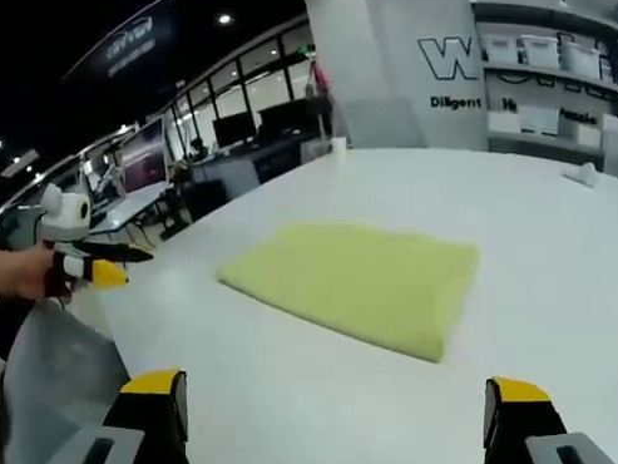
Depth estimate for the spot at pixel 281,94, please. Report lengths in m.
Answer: Close to 3.79 m.
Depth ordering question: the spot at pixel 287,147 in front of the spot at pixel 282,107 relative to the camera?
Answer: yes
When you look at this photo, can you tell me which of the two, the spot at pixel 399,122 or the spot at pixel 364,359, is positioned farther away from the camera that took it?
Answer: The spot at pixel 399,122, by depth.
